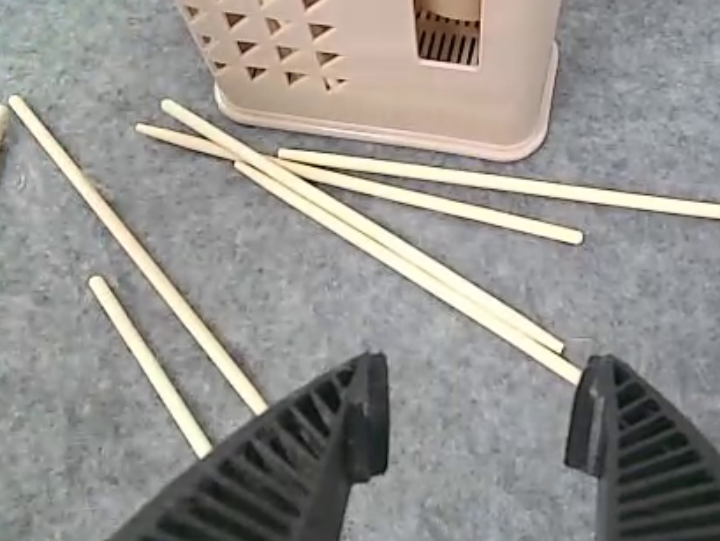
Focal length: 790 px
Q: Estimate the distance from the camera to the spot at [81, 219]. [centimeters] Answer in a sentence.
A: The spot at [81, 219] is at a depth of 33.6 cm.
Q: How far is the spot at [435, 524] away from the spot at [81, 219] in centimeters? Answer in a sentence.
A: Between the spot at [435, 524] and the spot at [81, 219], the distance is 18.6 cm.
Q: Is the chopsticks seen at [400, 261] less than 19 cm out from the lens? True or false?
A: false
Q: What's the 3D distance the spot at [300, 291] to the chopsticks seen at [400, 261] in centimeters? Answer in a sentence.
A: Going straight from the spot at [300, 291] to the chopsticks seen at [400, 261] covers 4.0 cm.
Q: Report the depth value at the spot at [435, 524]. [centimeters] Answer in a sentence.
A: From the lens, the spot at [435, 524] is about 27.1 cm away.
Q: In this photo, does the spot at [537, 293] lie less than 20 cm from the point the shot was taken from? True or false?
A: false
